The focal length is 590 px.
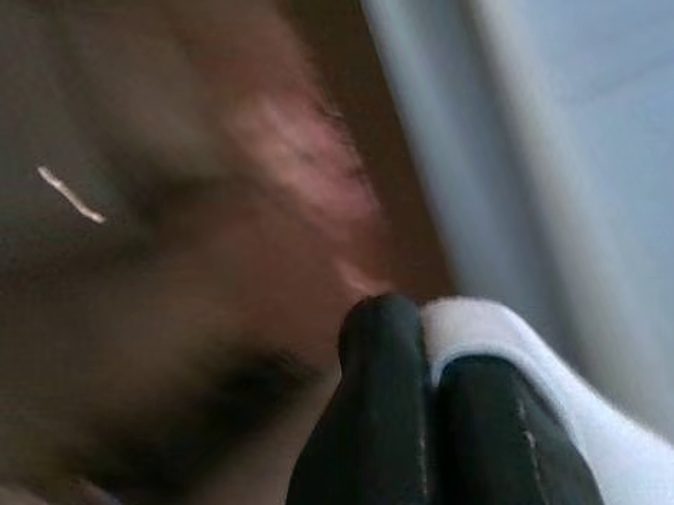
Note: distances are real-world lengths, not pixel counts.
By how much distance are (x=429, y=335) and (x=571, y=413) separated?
2.2 cm

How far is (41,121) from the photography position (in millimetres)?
891

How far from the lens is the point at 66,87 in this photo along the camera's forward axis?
86.9cm

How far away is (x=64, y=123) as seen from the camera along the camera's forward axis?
0.88 meters

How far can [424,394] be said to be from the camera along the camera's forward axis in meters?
0.07

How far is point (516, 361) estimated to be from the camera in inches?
2.86

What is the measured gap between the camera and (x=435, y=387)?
0.07 m

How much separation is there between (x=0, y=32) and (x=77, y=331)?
1.506ft

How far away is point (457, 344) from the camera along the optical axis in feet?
0.25

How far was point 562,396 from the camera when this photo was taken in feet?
0.25

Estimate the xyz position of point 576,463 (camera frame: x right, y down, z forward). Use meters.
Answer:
(0.025, 0.023, 0.060)

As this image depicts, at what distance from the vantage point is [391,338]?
0.08 metres

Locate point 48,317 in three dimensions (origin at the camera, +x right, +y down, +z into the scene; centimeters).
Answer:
(-39.2, 8.9, 81.9)

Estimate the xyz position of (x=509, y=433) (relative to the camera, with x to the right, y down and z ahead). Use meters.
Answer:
(0.019, 0.020, 0.061)

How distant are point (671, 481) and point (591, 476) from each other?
3.5 centimetres
